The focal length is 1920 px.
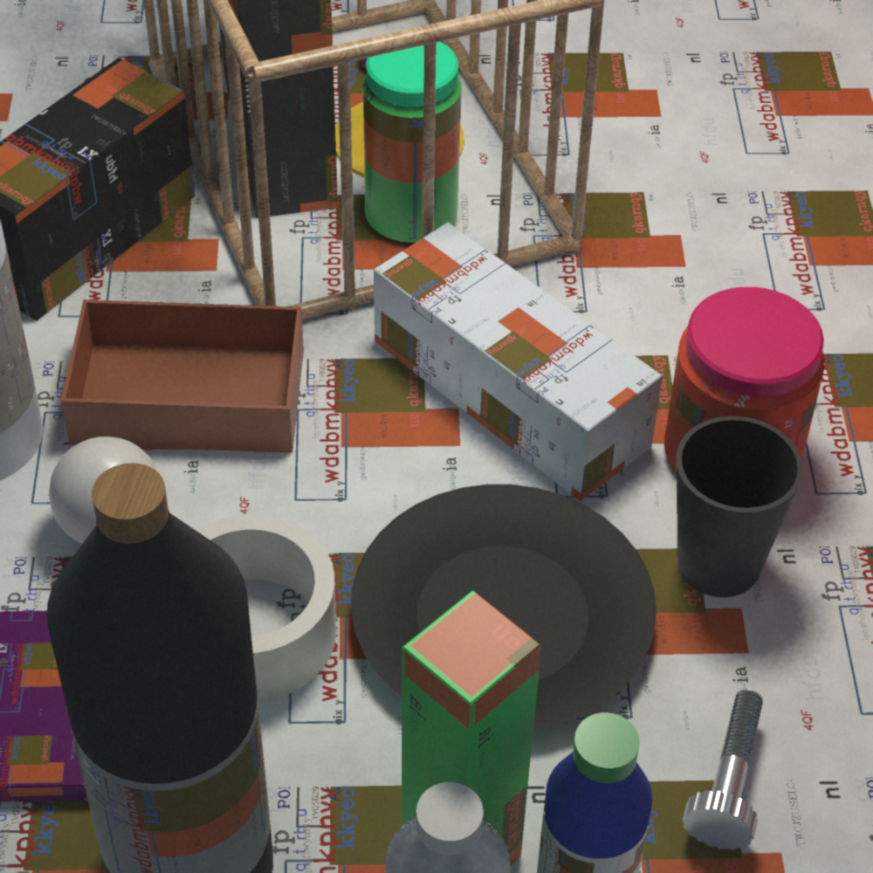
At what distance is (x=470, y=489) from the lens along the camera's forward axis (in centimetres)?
117.2

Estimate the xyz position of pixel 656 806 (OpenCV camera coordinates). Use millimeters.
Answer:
(120, 202, 1048)

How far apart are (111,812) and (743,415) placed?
17.34 inches

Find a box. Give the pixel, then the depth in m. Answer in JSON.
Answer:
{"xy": [470, 712], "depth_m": 0.862}

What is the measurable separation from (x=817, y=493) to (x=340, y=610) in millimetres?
308

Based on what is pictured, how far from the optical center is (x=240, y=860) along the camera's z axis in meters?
0.956

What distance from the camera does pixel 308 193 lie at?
1347mm

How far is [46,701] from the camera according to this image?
1069 millimetres

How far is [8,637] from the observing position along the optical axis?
1.097m

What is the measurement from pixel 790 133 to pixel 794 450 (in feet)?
1.342

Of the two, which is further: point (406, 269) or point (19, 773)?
point (406, 269)

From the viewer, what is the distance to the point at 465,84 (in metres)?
1.458

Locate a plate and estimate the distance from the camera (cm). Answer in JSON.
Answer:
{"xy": [523, 575], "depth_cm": 114.5}

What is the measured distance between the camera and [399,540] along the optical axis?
3.768 ft

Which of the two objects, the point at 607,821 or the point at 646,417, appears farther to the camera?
the point at 646,417

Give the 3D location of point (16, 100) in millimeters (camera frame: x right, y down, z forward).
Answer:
(-314, -251, 1437)

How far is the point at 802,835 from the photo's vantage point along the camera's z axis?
1.037m

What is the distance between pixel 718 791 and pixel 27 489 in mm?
466

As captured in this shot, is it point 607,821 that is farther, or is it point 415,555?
point 415,555
